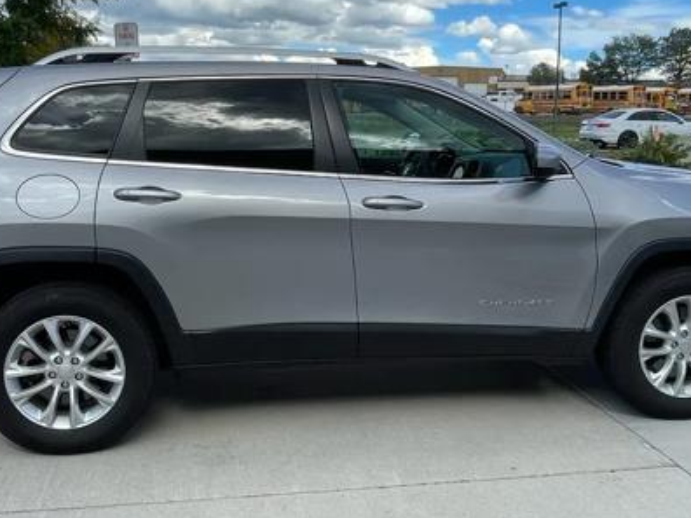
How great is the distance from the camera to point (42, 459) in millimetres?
3438

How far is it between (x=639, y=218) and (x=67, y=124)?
272cm

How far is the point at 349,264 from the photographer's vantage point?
351 centimetres

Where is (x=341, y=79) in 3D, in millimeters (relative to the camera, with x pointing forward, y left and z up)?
(3660, 20, 873)

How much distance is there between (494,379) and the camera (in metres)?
4.50

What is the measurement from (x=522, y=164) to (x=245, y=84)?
4.62ft

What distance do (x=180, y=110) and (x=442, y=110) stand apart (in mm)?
1276

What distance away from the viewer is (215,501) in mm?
3134

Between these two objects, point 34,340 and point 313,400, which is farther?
point 313,400

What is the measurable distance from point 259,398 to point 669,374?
209 cm

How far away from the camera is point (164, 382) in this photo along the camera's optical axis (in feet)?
14.3

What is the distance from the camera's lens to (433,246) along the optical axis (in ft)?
11.7

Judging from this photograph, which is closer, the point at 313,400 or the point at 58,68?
the point at 58,68

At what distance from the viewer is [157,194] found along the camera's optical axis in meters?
3.33

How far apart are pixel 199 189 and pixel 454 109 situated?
1316 mm

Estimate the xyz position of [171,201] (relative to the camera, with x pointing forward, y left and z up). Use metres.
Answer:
(3.32, 0.77, 0.25)

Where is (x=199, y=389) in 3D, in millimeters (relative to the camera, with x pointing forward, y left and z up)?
(4253, 807, -722)

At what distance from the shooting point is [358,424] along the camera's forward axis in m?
3.85

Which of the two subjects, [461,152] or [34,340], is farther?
[461,152]

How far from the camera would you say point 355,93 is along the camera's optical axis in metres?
3.67

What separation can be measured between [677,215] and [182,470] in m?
2.60
